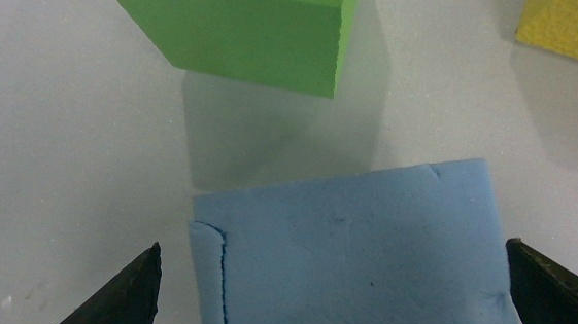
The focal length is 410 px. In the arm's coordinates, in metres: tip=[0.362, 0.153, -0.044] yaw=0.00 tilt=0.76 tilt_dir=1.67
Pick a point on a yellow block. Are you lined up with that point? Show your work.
Yellow block: pixel (569, 2)
Where the gripper would land if it went straight down: (313, 253)
Offset right in the picture ~ 0.075 m
Offset up in the picture ~ 0.073 m
Picture right, in the arm's axes = (cos(yaw), sin(yaw)) = (cos(0.00), sin(0.00)) = (1.000, 0.000)
Picture up, in the arm's axes = (-sin(yaw), cos(yaw)) = (0.000, 1.000)
Move = offset right * picture right + offset up * picture up = 0.075 * (1.000, 0.000) + 0.073 * (0.000, 1.000) = (0.075, 0.073) m
Target = tip + move = (0.362, 0.153) + (0.075, 0.073) = (0.437, 0.226) m
Distance to move = sqrt(0.075**2 + 0.073**2) = 0.105 m
Lined up (within 0.02 m)? 0.105 >= 0.02, so no
